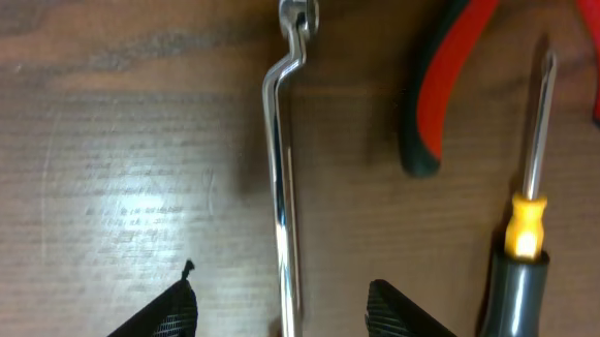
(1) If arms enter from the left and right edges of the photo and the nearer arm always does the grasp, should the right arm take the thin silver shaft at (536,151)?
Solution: yes
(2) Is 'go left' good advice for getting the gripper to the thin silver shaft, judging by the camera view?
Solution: no
